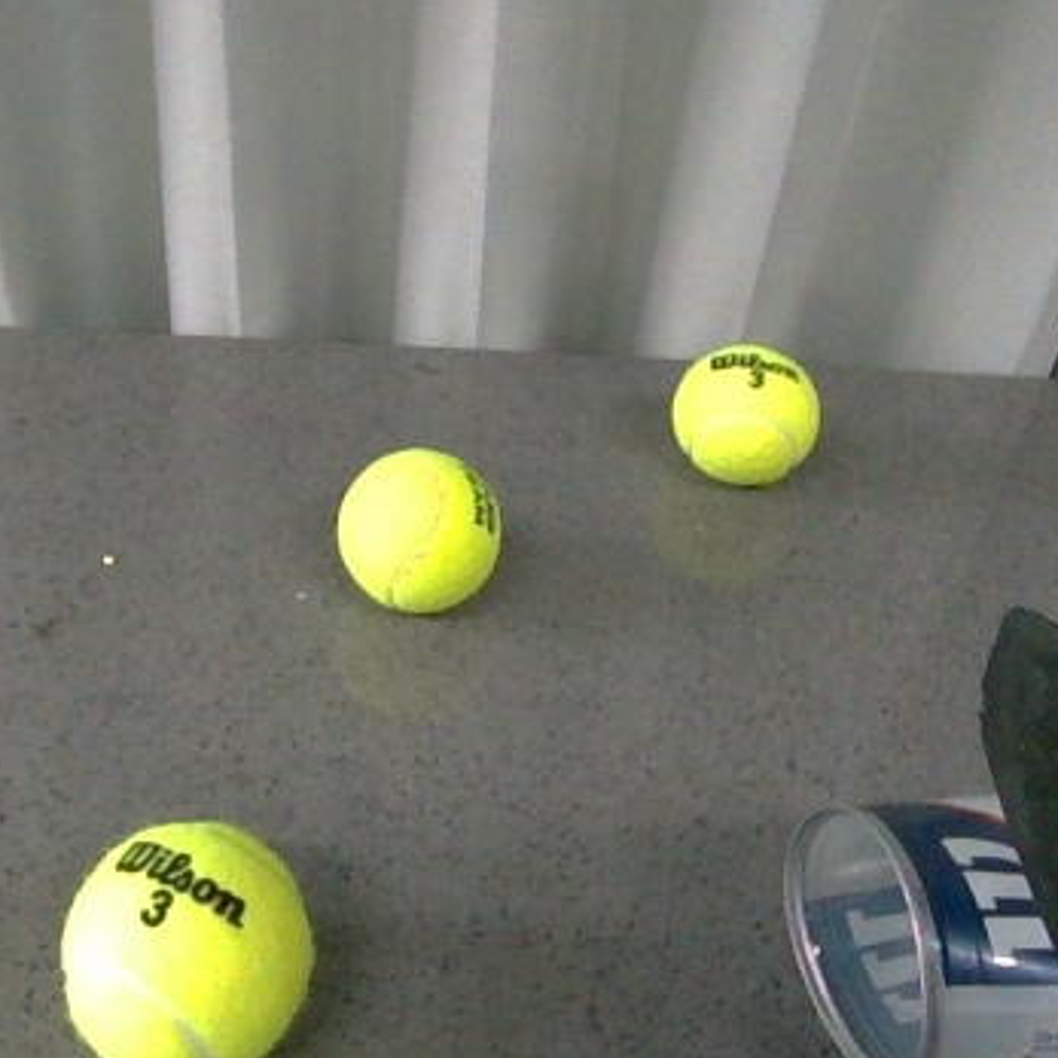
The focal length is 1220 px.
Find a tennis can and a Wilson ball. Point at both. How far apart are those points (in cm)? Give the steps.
Tennis can: pixel (928, 943), depth ≈ 29.9 cm
Wilson ball: pixel (187, 955), depth ≈ 31.0 cm
Offset across the image ≈ 18.5 cm
Depth offset = 31.0 − 29.9 = 1.1 cm
Total distance = √(offset across the image² + depth offset²) = √(18.5² + 1.1²) = 18.5 cm
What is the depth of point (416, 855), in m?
0.409
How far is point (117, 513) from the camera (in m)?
0.561
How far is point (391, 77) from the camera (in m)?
0.641
